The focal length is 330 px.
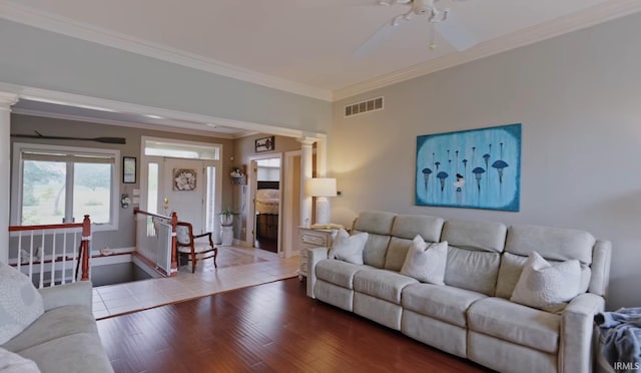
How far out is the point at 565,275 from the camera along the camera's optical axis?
8.09 feet

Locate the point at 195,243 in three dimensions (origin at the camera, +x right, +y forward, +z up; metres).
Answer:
(-2.12, 5.55, -0.96)

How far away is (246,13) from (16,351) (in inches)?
114

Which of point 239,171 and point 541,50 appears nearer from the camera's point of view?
point 541,50

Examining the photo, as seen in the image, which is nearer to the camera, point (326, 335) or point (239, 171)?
point (326, 335)

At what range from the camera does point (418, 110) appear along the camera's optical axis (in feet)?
13.9

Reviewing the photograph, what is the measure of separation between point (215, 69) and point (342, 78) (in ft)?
5.70

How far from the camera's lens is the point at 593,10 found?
112 inches

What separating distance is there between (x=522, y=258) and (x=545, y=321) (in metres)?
0.76

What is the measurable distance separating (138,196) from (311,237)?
4181 millimetres

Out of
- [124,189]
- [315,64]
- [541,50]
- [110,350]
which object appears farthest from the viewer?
[124,189]

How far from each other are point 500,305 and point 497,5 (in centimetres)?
249

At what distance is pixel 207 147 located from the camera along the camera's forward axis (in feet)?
25.5

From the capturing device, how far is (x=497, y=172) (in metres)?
3.46

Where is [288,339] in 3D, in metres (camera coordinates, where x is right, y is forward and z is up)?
(-0.28, 2.91, -1.36)

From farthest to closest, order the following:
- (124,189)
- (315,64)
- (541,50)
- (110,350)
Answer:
(124,189)
(315,64)
(541,50)
(110,350)

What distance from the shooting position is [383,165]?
183 inches

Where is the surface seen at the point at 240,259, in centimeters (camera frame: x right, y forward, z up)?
(-150, 614, -136)

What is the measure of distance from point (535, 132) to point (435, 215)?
1.38m

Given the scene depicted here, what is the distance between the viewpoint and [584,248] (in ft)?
8.64

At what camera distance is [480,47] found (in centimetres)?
358

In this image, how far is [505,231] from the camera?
10.3ft

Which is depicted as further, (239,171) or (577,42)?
(239,171)
